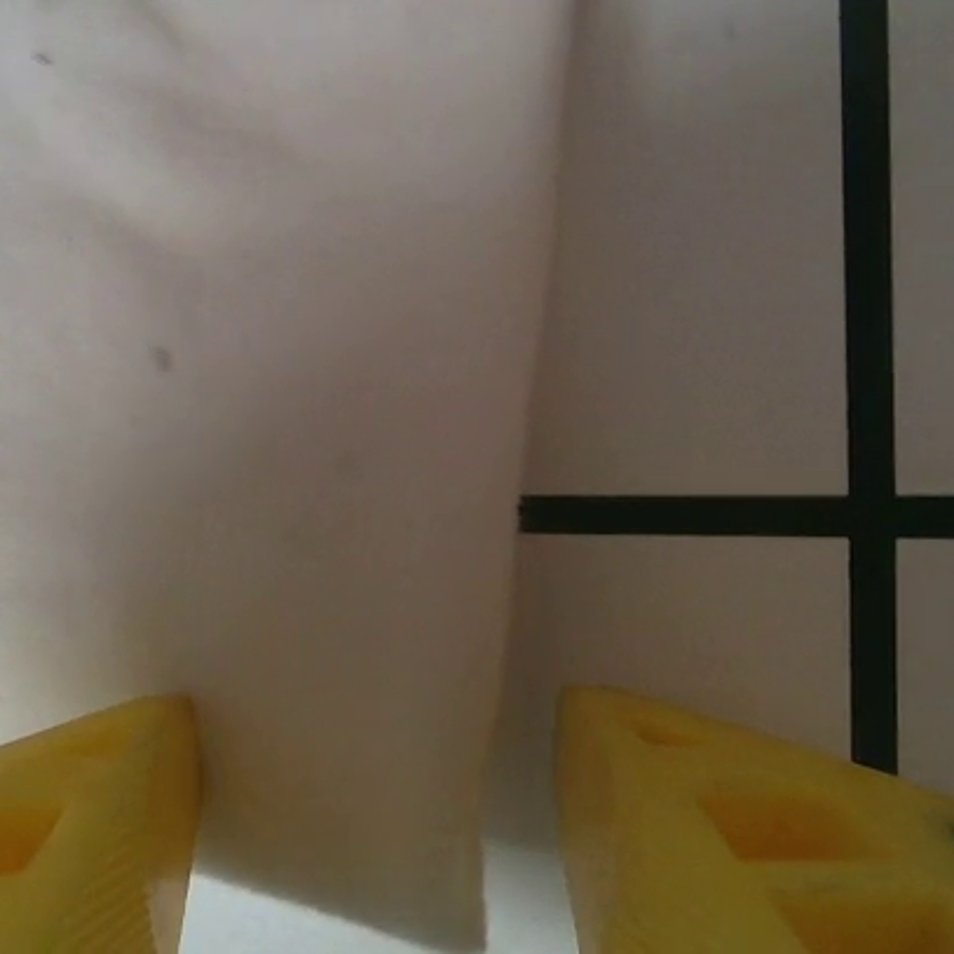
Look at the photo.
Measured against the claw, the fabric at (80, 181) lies left.
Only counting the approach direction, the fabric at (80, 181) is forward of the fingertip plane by 3.5 centimetres.
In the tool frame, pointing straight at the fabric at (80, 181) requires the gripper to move up.
